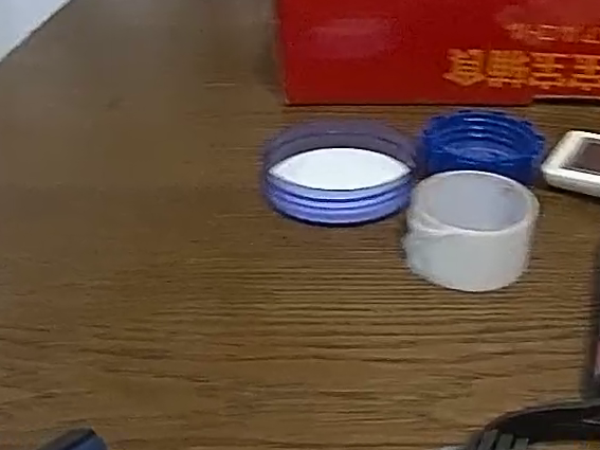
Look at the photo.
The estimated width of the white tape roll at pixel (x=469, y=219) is 4.5 centimetres.
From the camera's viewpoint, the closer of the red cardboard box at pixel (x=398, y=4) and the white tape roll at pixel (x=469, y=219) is the white tape roll.
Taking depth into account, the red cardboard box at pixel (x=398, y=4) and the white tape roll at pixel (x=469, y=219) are 13.3 centimetres apart.
